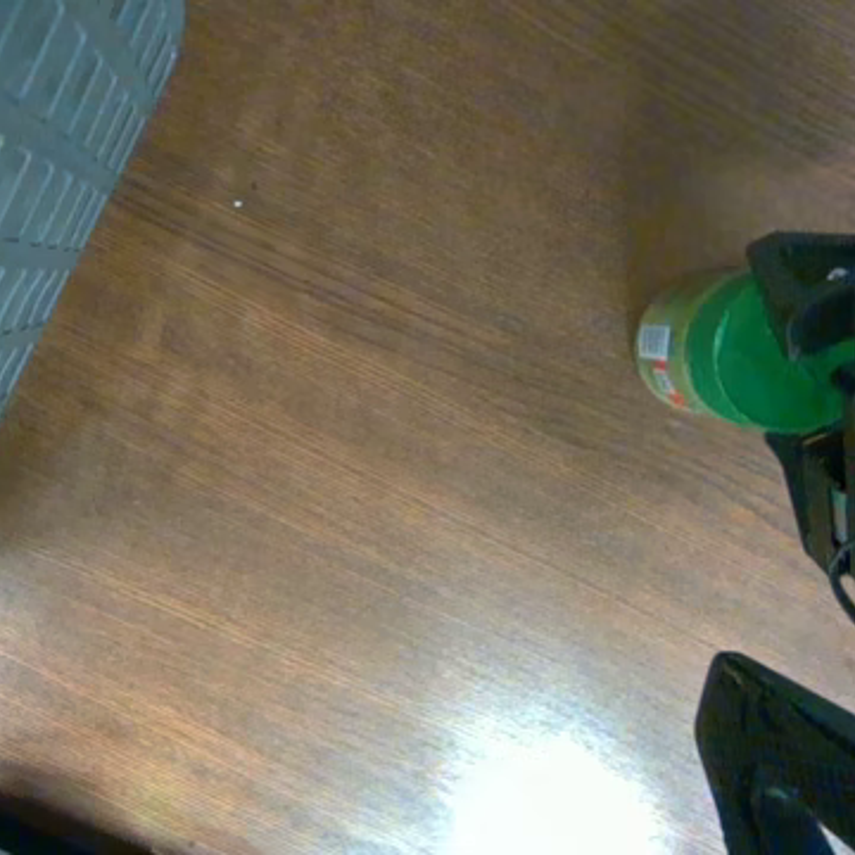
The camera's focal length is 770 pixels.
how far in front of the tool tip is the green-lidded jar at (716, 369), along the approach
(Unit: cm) Roughly 21.5 centimetres.
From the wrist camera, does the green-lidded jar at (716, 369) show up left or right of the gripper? The answer is right.
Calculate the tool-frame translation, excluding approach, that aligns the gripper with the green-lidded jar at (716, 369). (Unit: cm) It's 15.5 centimetres right and 4.1 centimetres down.
